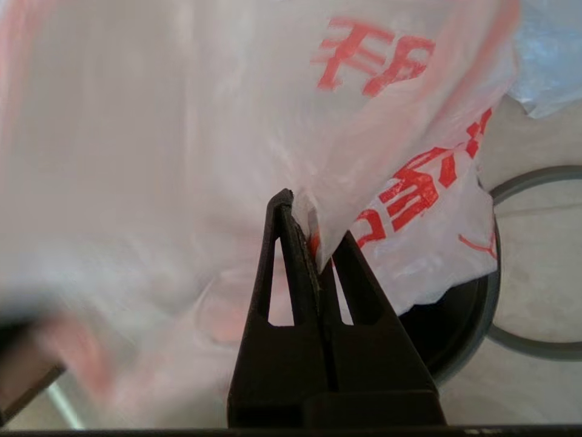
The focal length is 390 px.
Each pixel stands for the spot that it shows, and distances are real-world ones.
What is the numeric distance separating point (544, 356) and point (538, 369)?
0.020 m

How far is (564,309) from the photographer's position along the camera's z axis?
510mm

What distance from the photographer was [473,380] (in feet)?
1.808

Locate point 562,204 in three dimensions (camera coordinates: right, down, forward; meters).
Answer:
(0.325, -0.017, 0.472)

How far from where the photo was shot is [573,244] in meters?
0.482

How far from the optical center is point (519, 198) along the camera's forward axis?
0.482m

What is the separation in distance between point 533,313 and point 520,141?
0.232 metres

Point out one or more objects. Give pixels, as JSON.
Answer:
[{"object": "red lettering", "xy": [408, 190]}]

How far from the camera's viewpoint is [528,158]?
0.460m

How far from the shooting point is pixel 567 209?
0.472m

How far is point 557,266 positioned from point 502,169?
147mm

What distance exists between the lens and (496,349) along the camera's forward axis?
1.740 feet

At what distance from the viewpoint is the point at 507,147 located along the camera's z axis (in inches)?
18.09

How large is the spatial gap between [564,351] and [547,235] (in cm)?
16.3

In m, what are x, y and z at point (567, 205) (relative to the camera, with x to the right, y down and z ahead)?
(0.330, -0.016, 0.471)
